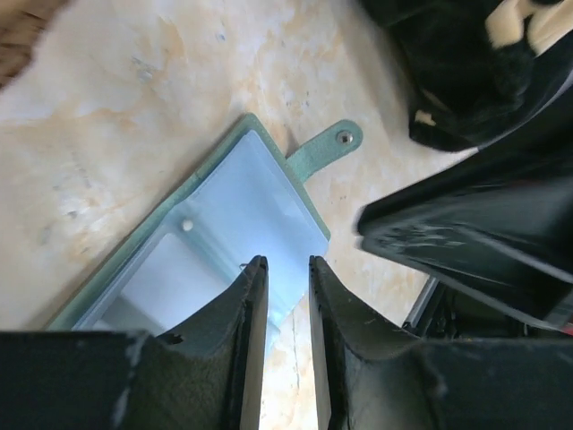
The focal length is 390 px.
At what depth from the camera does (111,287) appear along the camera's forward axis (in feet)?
0.520

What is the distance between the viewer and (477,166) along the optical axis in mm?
149

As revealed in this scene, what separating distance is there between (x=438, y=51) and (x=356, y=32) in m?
0.072

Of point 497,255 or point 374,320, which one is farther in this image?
point 497,255

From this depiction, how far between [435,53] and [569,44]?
0.106m

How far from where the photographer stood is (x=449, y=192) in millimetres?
149

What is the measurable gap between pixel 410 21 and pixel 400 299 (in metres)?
0.242

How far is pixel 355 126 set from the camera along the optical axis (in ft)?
0.804

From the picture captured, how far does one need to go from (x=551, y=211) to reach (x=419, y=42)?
0.250 metres

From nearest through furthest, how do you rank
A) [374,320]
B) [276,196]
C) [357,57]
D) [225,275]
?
[374,320], [225,275], [276,196], [357,57]

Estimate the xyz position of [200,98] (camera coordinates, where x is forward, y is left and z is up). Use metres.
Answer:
(0.206, 0.046, 0.062)

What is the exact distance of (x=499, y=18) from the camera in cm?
26.7

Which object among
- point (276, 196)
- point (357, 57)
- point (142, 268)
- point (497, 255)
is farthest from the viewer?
point (357, 57)

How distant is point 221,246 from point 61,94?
0.321 feet

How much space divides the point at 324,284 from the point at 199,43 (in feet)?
0.526

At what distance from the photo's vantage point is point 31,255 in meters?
0.145

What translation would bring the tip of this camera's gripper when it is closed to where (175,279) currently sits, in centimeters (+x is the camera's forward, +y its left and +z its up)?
(3.0, 5.2, -1.1)

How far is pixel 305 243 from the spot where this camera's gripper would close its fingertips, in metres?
0.100

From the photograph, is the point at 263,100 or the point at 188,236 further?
the point at 263,100

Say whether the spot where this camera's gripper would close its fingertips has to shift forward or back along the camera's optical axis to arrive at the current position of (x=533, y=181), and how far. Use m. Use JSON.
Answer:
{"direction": "back", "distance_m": 0.020}

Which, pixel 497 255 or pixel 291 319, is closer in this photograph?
pixel 497 255

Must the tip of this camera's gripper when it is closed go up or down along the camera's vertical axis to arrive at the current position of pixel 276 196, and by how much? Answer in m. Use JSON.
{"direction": "up", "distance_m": 0.030}

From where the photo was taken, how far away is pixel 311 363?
0.257m

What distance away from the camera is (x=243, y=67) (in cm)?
23.0

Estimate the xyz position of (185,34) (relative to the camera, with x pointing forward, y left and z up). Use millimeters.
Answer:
(202, 53, 95)

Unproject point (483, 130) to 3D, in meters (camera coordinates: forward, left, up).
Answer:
(0.334, -0.171, 0.074)

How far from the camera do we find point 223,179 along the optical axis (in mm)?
201
